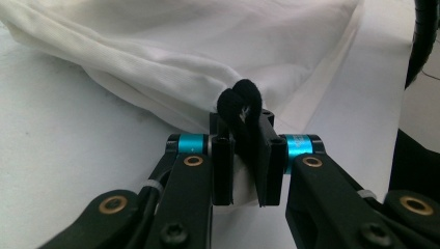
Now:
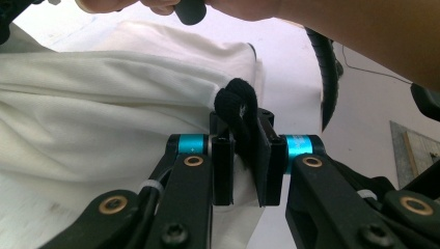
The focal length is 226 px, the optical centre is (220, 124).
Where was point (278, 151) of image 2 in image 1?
on the gripper
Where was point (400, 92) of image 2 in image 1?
out of view
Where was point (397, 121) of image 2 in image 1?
out of view
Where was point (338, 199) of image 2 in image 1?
on the gripper
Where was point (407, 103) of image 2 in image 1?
out of view
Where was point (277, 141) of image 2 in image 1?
on the gripper
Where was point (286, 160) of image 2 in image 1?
on the gripper
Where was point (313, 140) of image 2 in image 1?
on the gripper
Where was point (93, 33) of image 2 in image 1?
out of view
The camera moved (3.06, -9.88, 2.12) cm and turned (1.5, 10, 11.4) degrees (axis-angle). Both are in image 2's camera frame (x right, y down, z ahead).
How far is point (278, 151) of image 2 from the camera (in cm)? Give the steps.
Match in image 1: it moves with the camera, so can't triangulate
Depth ~ 7.8 cm
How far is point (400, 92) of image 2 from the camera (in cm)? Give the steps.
Match in image 1: out of view, so can't triangulate
Depth ~ 165.9 cm
